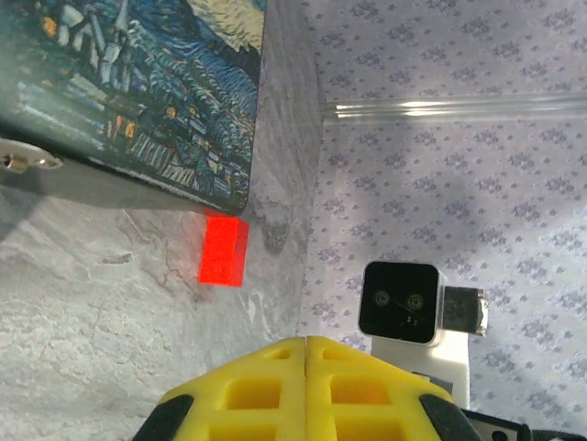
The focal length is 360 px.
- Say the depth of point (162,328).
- Approximately 26.7 centimetres.
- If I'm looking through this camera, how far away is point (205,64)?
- Looks like 14.8 centimetres.
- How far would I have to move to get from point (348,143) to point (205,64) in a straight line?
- My estimate is 74.4 centimetres.
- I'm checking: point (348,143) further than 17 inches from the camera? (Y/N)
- Y.
